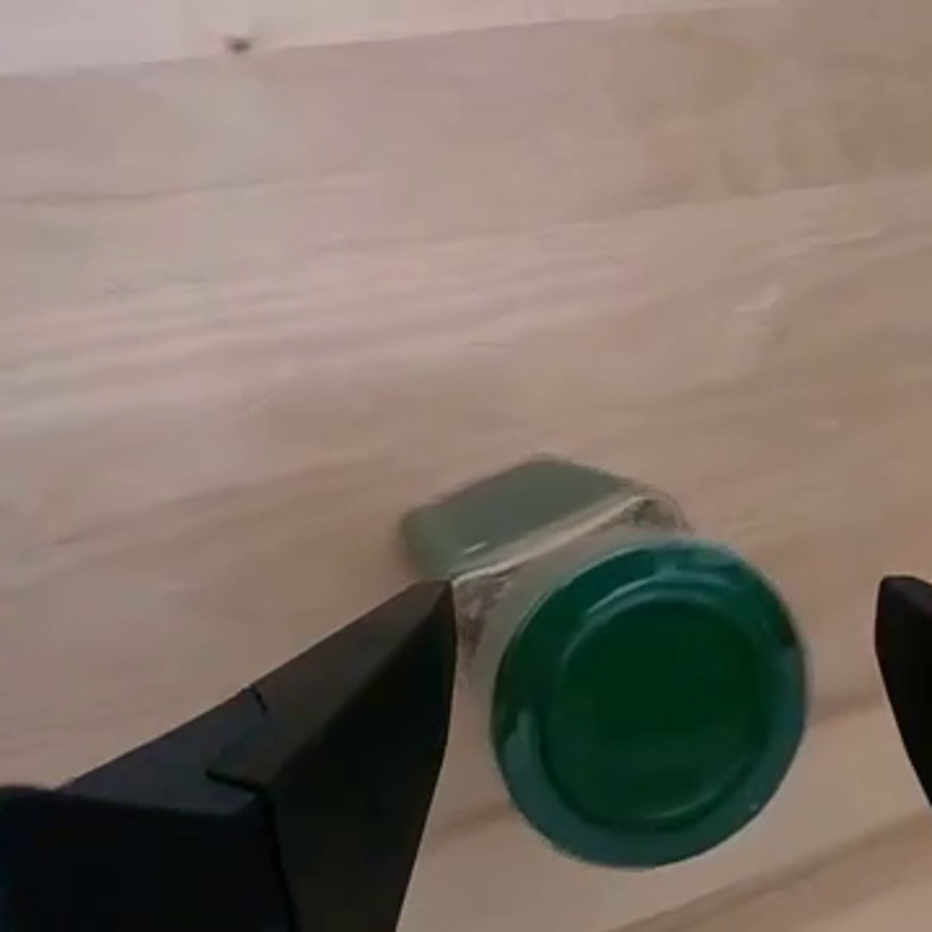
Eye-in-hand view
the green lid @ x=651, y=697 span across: 4.2 cm.
